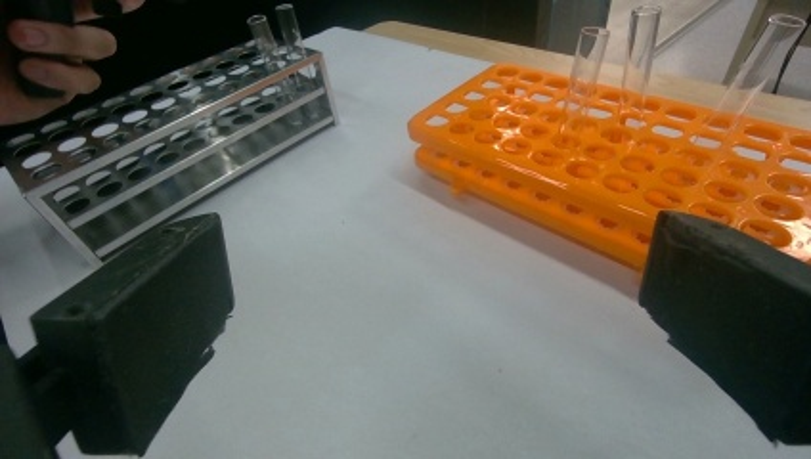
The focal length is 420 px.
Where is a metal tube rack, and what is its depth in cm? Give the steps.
Position in the image: (209, 142)
Endpoints: (38, 211), (317, 52)
Span in pixels = √((317 − 38)² + (211 − 52)²) = 321 px
True span ≈ 24.0 cm
Depth = focal length × true span / span in pixels = 420 × 24.0 / 321 = 31.4 cm
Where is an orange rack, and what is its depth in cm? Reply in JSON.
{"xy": [590, 182], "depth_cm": 23.4}
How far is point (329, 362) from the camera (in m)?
0.23
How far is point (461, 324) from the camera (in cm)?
23.5
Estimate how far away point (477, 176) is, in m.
0.29
